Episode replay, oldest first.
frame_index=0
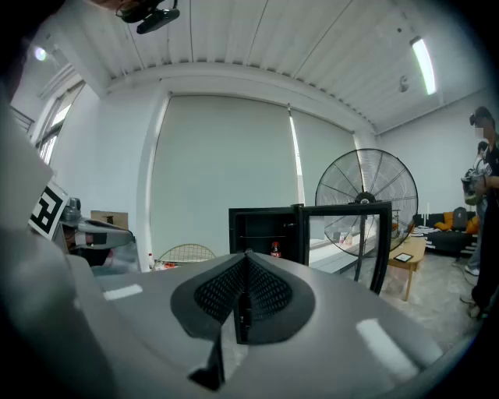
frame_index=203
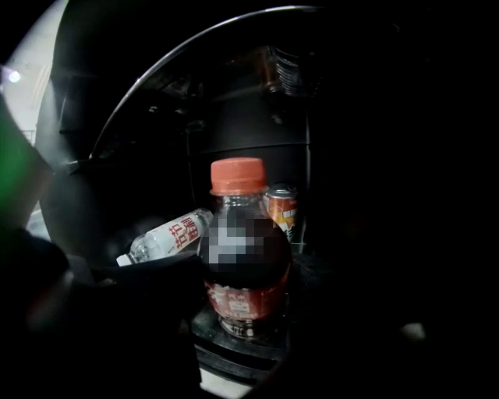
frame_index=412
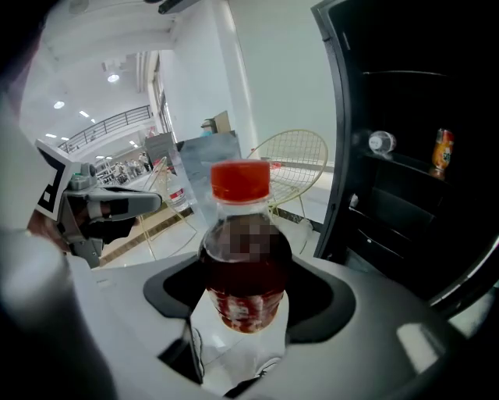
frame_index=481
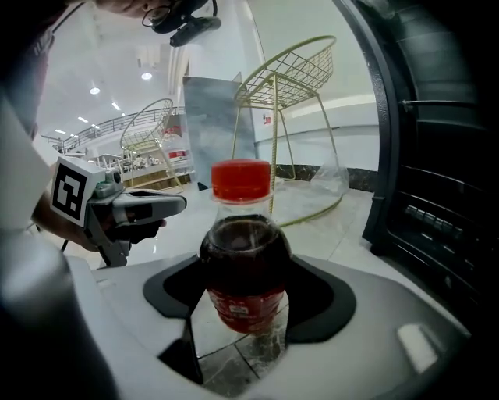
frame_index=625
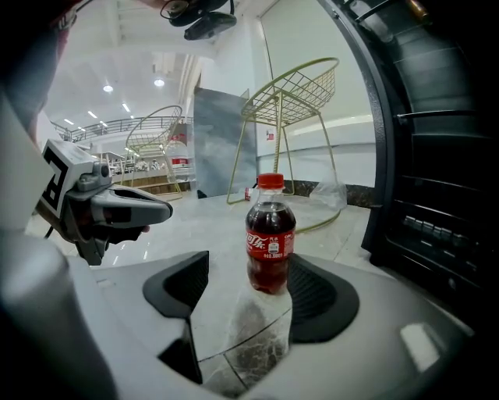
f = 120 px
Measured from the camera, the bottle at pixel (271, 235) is 11.1 cm away.
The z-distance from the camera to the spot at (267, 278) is 12.5 cm.
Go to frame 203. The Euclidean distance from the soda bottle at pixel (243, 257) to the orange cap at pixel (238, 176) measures 4.4 cm.
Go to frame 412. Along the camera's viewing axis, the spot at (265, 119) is 95.5 cm out.
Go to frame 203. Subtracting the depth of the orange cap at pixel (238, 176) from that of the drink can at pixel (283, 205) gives 14.6 cm.
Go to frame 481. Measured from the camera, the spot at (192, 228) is 33.6 cm away.
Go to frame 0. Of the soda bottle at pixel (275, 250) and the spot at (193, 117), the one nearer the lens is the soda bottle at pixel (275, 250).
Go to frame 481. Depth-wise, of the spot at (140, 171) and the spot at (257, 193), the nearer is the spot at (257, 193).
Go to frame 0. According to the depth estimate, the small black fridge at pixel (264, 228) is 70.3 cm from the camera.
